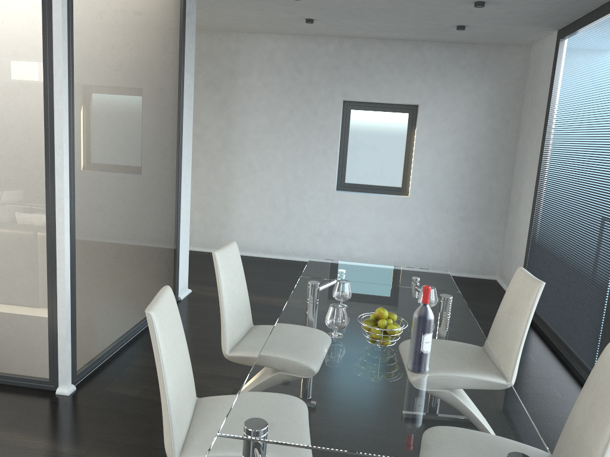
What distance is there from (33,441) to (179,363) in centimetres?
125

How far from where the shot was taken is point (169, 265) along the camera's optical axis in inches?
179

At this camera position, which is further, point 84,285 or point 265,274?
point 265,274

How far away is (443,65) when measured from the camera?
19.8 feet

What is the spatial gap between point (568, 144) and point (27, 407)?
14.6ft

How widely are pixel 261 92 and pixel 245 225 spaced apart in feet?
5.38

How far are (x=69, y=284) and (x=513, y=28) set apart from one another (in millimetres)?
4522

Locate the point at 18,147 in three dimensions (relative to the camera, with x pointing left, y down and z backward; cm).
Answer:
(156, -44, -286)

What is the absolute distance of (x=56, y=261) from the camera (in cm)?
294

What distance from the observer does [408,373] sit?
1944 mm

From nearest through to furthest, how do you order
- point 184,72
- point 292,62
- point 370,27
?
point 184,72, point 370,27, point 292,62

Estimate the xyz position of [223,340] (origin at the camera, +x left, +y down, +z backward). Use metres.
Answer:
(0.42, 0.57, -2.68)

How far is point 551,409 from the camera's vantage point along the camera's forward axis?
3282 millimetres

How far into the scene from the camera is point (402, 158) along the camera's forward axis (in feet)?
21.3

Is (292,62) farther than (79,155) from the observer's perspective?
Yes

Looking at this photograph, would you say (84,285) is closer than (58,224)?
No

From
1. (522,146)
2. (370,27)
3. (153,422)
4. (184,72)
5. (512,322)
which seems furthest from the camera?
(522,146)

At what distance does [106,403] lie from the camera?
2.99 m

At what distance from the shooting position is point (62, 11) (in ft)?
8.88

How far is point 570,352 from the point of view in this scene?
4.03 meters

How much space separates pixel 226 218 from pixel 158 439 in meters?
4.17

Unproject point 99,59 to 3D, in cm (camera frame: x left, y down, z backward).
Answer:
(121, -100, -312)

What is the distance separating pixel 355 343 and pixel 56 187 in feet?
6.03
